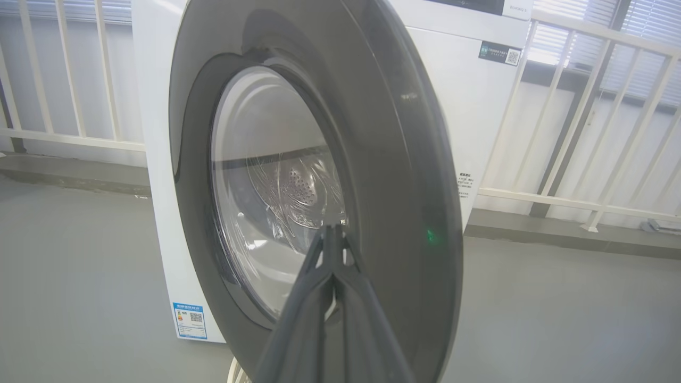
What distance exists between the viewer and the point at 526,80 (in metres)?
1.144

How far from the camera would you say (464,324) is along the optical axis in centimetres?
76.8

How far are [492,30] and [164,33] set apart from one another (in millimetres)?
487

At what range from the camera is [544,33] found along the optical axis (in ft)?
3.413

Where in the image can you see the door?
(393, 159)

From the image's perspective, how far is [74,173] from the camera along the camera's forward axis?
1225 mm

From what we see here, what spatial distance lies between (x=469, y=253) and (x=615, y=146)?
0.898m

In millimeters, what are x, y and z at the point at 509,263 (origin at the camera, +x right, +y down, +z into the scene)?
(737, 331, 1123)

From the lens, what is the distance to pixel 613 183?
48.75 inches

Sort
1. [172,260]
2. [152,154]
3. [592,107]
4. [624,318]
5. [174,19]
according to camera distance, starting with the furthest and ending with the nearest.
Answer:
[592,107], [624,318], [172,260], [152,154], [174,19]

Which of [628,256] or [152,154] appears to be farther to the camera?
[628,256]

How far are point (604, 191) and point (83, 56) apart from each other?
101.31 inches

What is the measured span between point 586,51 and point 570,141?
0.399 meters

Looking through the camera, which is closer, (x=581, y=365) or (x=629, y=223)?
(x=581, y=365)

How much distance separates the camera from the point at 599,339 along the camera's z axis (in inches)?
29.98

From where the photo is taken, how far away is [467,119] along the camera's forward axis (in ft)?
1.389

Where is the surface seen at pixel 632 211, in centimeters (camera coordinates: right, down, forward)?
(152.8, 12.4, 129.2)

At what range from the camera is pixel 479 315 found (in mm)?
811
